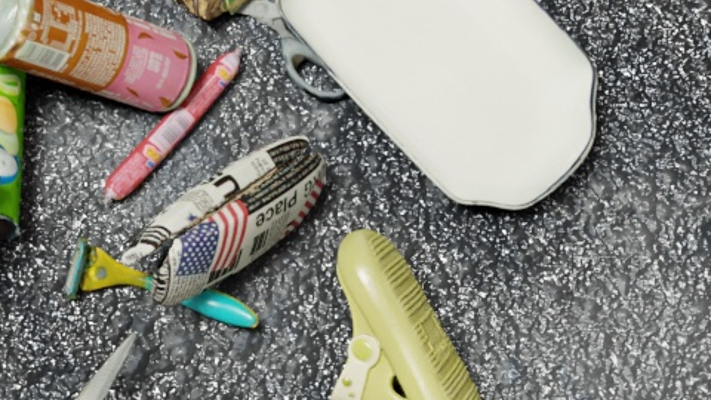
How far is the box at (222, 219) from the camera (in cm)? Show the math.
Edge pixels: (131, 267), (310, 141)
Physical size ≈ 14.5 cm
Apparent size = √((310 - 131)² + (267 - 141)²) = 219 px
Focal length ≈ 1360 px
Distance = focal length × physical size / apparent size = 1360 × 14.5 / 219 = 90.0 cm
